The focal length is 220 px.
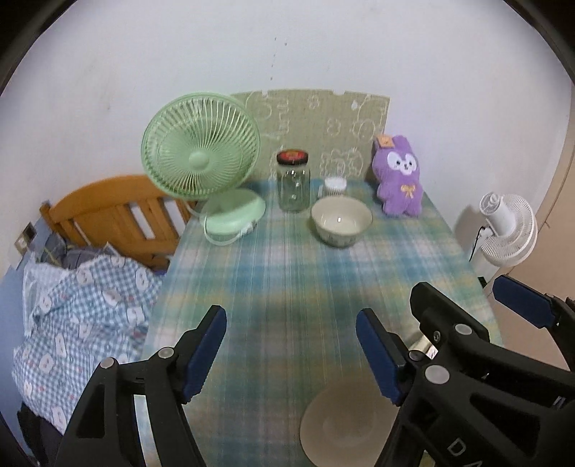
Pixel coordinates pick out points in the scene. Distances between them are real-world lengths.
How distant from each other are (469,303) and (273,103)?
2.112 ft

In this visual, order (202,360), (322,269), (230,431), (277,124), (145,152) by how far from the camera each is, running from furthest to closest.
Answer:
(277,124) > (322,269) > (145,152) > (230,431) > (202,360)

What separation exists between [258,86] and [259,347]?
0.558 meters

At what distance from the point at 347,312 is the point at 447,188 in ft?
2.062

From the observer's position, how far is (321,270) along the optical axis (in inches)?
16.64

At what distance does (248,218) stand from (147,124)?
417 millimetres

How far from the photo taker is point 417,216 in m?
0.524

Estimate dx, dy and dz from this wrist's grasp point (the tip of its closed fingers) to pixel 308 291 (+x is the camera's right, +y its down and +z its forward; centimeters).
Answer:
(3.2, 3.9, 26.1)

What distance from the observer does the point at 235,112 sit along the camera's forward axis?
0.963 feet

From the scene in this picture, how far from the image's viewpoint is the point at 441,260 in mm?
424

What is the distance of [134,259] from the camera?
2.680 feet

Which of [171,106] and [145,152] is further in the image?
[145,152]

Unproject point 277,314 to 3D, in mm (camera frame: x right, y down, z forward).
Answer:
(-21, 109, 364)

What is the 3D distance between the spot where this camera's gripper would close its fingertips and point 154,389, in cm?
9.1

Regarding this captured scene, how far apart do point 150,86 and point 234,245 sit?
496 millimetres

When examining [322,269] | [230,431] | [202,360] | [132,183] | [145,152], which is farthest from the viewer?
[132,183]

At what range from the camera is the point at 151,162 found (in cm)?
31.1

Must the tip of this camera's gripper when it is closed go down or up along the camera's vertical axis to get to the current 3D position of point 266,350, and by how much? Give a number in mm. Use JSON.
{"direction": "down", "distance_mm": 122}

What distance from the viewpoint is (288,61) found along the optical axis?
0.375 metres

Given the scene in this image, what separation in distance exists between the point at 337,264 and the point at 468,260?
34.5 cm

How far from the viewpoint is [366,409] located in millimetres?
243

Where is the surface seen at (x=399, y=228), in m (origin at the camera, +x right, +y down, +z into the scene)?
(0.269, -0.056, 0.497)

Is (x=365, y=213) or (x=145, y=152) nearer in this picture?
(x=145, y=152)

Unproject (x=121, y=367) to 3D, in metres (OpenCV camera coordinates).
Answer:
(-0.070, 0.049, 0.062)

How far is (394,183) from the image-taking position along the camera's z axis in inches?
19.29

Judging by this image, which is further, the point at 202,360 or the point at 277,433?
the point at 277,433

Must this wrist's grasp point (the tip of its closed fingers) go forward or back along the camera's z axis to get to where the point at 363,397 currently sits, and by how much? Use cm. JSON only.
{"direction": "forward", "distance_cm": 12.5}
